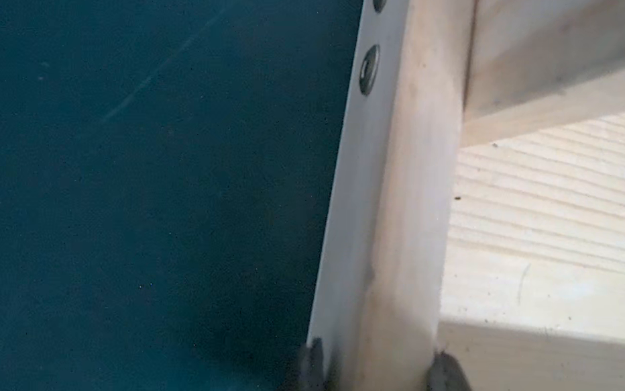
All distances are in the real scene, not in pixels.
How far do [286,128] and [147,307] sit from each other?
0.06 metres

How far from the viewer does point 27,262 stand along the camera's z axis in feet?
0.42

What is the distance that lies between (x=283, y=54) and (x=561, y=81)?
0.294 ft

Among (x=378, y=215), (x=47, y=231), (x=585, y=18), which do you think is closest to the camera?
(x=585, y=18)

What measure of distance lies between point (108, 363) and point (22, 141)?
0.06 metres

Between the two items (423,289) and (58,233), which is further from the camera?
(58,233)

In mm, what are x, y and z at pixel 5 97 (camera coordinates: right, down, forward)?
(-78, -25, 126)

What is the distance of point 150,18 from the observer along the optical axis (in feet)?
0.43

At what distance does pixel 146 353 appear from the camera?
0.429 feet

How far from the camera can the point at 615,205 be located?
13.6 cm

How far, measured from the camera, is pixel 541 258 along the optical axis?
133 millimetres

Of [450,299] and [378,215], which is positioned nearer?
[378,215]

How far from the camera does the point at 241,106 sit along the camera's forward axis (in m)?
0.13

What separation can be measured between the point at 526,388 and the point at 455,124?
87mm

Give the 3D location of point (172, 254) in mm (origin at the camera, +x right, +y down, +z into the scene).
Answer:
(-36, 13, 131)

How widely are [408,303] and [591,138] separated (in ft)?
0.33

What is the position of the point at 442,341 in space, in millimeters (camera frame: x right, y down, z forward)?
(37, 37, 129)

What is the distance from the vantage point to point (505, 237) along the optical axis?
13.2cm

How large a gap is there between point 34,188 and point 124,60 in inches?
1.48

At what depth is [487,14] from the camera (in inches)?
3.26

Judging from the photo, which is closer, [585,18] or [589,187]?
[585,18]

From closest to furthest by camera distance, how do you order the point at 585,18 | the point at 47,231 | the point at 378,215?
the point at 585,18 < the point at 378,215 < the point at 47,231

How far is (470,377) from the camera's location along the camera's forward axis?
12.9cm
